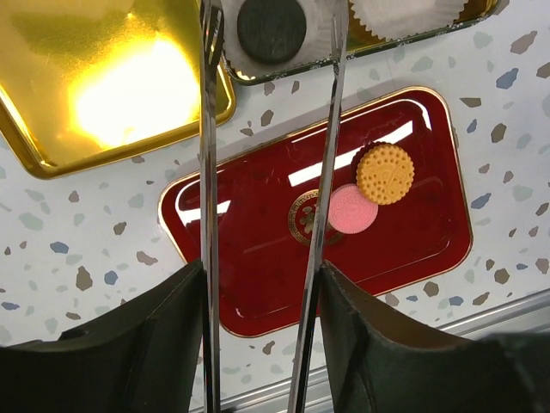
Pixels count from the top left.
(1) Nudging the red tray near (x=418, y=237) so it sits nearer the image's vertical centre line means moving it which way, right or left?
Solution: Left
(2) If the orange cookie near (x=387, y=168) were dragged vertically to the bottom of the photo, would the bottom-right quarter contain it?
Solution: Yes
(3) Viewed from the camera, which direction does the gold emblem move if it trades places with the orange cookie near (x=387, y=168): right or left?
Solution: Right
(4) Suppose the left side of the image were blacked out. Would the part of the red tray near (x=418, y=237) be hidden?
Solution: No
